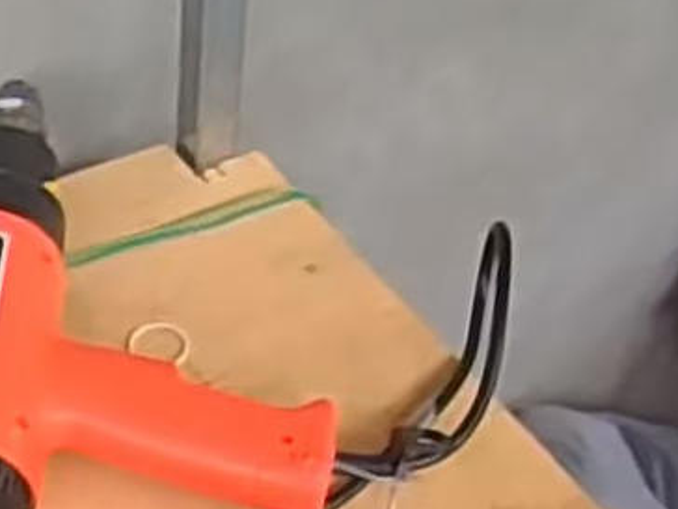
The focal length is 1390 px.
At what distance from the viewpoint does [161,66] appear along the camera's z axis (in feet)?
2.652

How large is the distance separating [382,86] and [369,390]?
14.96 inches

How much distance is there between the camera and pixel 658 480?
1245 millimetres

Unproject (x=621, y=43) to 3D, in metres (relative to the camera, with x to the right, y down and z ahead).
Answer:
(0.210, -0.157, 1.118)

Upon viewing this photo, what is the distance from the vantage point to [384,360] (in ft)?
2.175

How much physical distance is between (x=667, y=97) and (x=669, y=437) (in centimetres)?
30.5

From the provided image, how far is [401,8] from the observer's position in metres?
0.947

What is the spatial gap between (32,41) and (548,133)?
49.8 centimetres

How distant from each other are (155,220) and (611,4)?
47.6cm

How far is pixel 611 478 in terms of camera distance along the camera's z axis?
117.6 centimetres

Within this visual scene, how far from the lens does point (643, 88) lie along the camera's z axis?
1169mm

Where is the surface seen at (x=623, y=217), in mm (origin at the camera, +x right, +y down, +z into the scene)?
(242, -30, 1263)

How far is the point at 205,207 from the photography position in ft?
2.425

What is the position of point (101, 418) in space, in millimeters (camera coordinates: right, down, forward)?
(-97, 67, 561)

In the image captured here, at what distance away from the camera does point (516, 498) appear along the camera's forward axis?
24.16 inches

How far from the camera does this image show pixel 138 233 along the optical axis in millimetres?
718
